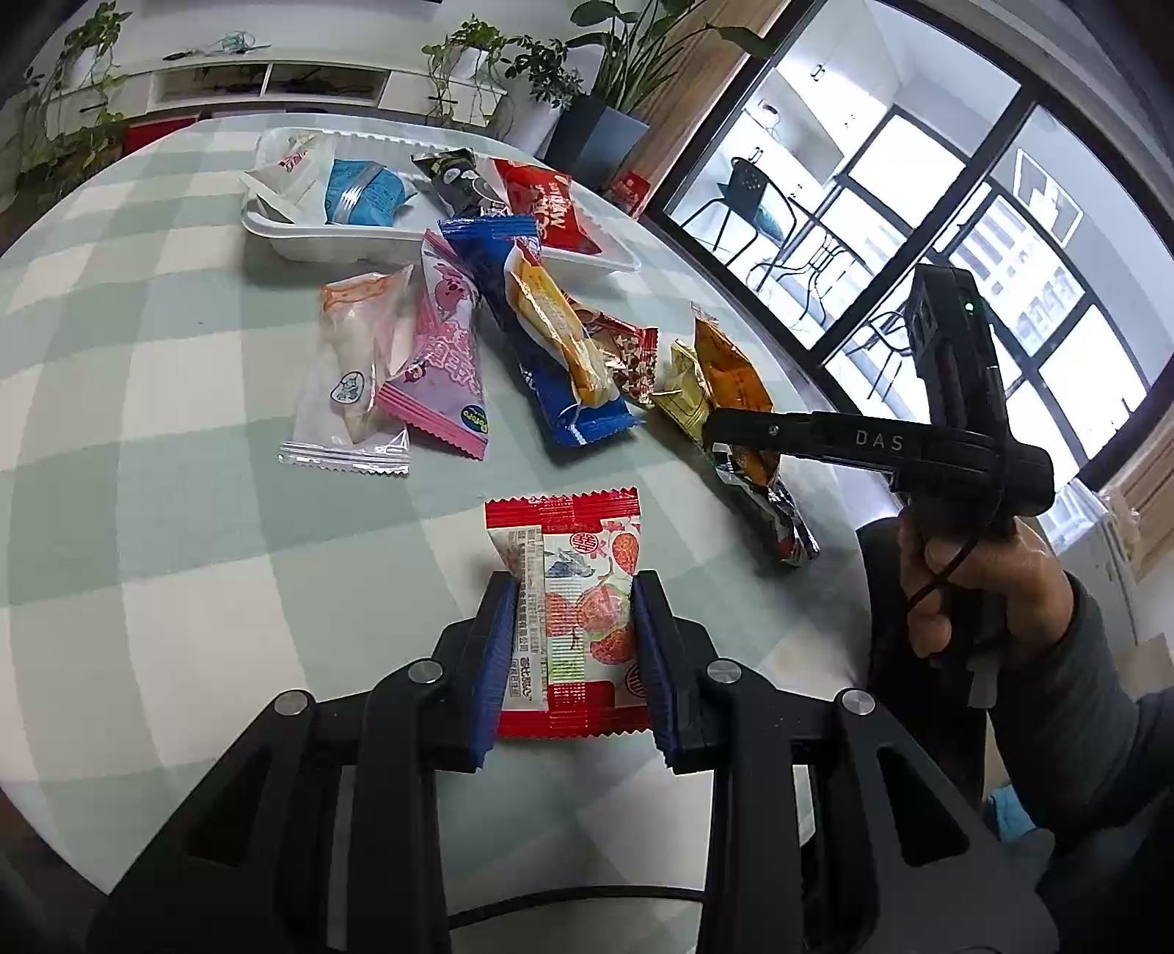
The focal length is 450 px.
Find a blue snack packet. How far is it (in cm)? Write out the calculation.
Pixel: (560, 362)
Edges: (509, 339), (571, 306)
Size in the image = √((571 - 509)² + (339 - 306)²) = 70 px
Real size ≈ 3.4 cm
Depth = focal length × real size / size in the image = 450 × 3.4 / 70 = 21.9 cm
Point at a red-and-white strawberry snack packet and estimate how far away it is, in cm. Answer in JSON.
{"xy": [572, 551], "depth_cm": 12.0}
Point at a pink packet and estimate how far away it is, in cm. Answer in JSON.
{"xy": [434, 392], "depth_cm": 16.6}
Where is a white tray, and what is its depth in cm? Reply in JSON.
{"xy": [303, 243], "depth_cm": 17.9}
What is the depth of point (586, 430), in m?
0.198
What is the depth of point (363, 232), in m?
0.187
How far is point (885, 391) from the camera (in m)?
2.612
